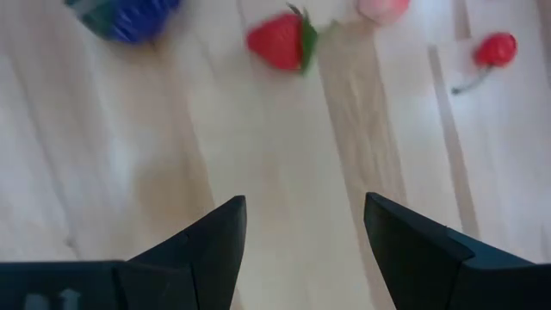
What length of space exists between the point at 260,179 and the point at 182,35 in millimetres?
97

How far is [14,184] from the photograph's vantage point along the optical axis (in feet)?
0.469

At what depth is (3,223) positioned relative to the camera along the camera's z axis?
0.466ft

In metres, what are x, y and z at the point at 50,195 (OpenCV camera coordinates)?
(-0.122, 0.020, 0.147)

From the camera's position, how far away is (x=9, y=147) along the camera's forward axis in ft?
0.466

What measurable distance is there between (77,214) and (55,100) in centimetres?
6.2

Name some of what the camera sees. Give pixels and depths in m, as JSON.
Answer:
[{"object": "strawberry", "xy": [280, 41], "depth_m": 0.153}, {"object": "cherry", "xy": [495, 50], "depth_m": 0.203}]

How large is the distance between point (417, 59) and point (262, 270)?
186 millimetres

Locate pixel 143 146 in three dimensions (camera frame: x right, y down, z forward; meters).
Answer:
(-0.077, -0.006, 0.159)

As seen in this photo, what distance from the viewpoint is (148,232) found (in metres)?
0.160

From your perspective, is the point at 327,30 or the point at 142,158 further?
the point at 327,30

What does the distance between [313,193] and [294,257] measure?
0.146ft

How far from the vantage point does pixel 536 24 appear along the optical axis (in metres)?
0.236

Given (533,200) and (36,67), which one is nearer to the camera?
(36,67)

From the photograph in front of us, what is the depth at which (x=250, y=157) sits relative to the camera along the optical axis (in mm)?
175

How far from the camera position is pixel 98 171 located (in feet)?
0.502

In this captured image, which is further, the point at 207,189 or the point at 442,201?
the point at 442,201

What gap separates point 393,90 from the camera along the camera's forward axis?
7.90 inches
